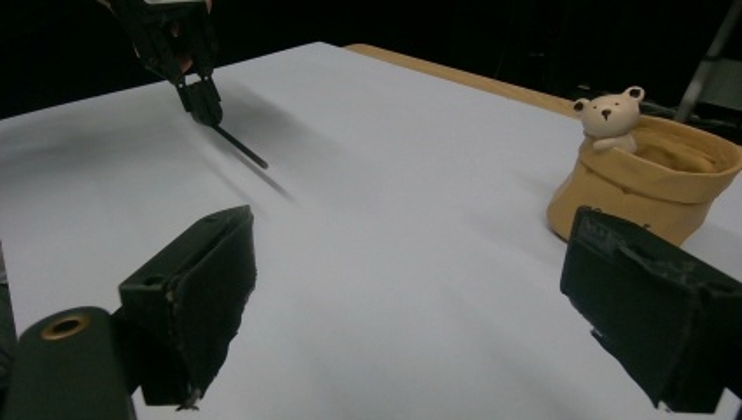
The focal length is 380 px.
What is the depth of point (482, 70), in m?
1.58
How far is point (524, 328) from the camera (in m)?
0.22
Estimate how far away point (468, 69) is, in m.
1.60
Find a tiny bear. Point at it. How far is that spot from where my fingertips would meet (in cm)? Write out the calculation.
Where the fingertips would meet: at (400, 231), depth ≈ 11.2 cm
Tiny bear: at (609, 112), depth ≈ 21.0 cm
Forward = object depth - fingertip depth = 21.0 - 11.2 = 9.8 cm
Right of the fingertips ≈ 12.4 cm
Down from the fingertips ≈ -6.0 cm
Distance = √(forward² + right² + down²) = √(9.8² + 12.4² + (-6.0)²) = 16.9 cm
